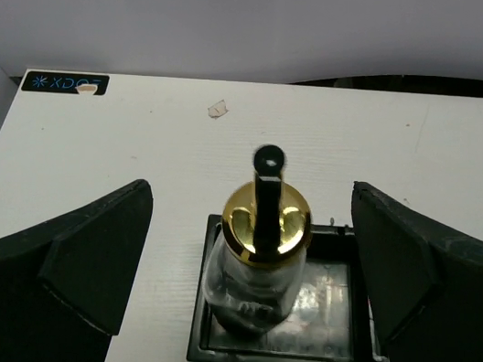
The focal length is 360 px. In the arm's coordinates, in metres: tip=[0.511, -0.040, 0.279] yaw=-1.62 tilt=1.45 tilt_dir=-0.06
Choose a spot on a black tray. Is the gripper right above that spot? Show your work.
Black tray: at (326, 330)
Spot straight below the gripper: (250, 189)
Gap right in the image ~ 0.092 m
Gap up in the image ~ -0.029 m
Image right, in the arm's axes = (cos(yaw), sin(yaw)) = (cos(-1.62), sin(-1.62)) = (-0.049, -0.999)
Image up, in the arm's axes = (-sin(yaw), cos(yaw)) = (0.999, -0.049)
Move = gap right * image right + gap up * image up = 0.092 * (-0.049, -0.999) + (-0.029) * (0.999, -0.049) = (-0.033, -0.090) m
New position = tip + move = (0.511, -0.040) + (-0.033, -0.090) = (0.478, -0.130) m
Length of the move = sqrt((-0.033)**2 + (-0.090)**2) = 0.096 m
Lined up (within 0.02 m)? 0.096 >= 0.02, so no
